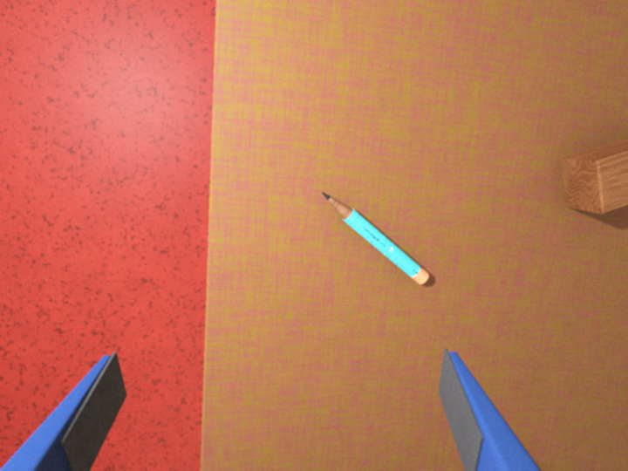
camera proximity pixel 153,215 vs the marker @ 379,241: The marker @ 379,241.
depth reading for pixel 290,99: 34 cm.
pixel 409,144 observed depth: 37 cm.
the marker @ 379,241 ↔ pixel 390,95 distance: 11 cm.
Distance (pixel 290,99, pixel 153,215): 72 cm.
